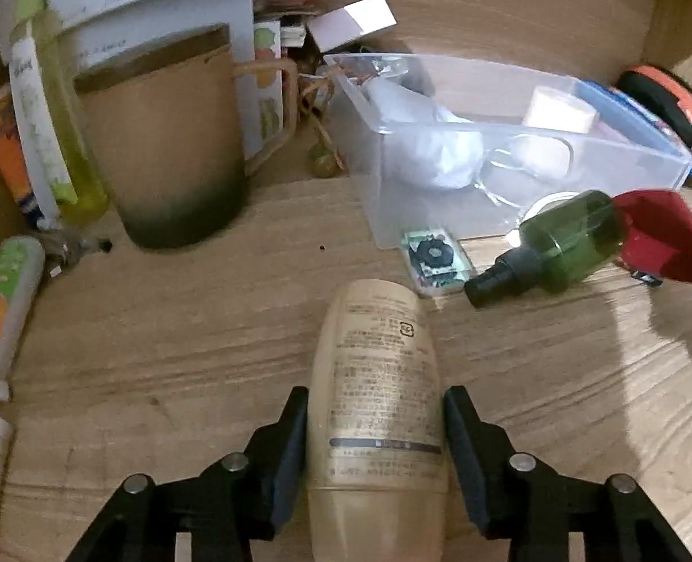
**Estimate the distance from the camera to the cream lotion bottle at column 375, row 389. (Unit: inches) Digits only.**
3.9

**How far from the camera would you say the green spray bottle at column 557, row 250 is (inches)? Digits only.**
5.6

**distance from camera to pixel column 374, row 182 (inches)? Digits only.**
6.3

**which is deeper pixel column 496, row 238 or pixel column 465, row 384**
pixel column 496, row 238

**What's the z-distance of pixel column 201, row 429 from the camera (inches)? Digits only.**
4.7

**Distance between the green spray bottle at column 557, row 250 and the cream lotion bottle at column 375, row 389 please
(Unit: inches) Digits only.**
4.3

**At what distance from the camera does pixel column 650, row 412 appear (inches)? Digits only.**
4.4

